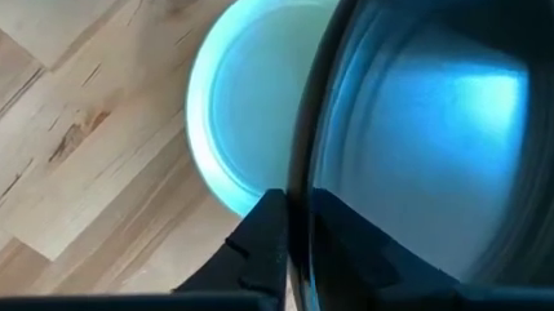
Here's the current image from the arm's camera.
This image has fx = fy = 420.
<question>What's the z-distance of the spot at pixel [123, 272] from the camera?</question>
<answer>32.5 cm.</answer>
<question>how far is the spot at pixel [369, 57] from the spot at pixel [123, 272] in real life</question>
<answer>27.0 cm.</answer>
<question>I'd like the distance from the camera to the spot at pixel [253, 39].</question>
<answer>30.9 cm.</answer>
